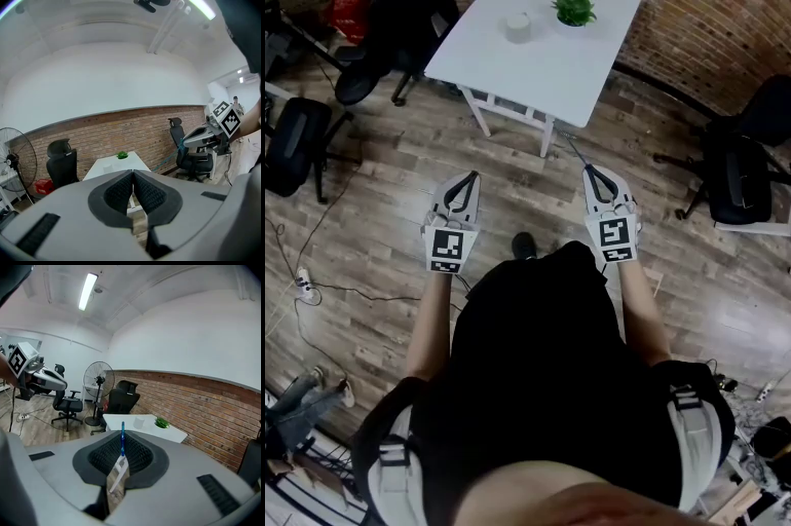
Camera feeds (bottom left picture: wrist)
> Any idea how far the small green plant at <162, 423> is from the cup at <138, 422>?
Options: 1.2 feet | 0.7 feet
0.7 feet
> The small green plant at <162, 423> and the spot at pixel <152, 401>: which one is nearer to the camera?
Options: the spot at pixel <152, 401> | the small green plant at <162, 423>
the small green plant at <162, 423>
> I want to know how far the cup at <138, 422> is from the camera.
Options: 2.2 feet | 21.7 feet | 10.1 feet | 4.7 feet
2.2 feet
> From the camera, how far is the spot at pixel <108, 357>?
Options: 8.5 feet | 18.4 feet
8.5 feet
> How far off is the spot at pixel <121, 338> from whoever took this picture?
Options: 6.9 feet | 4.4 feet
6.9 feet
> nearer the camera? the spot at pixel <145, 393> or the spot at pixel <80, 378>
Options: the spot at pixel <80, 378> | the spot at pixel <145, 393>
the spot at pixel <145, 393>
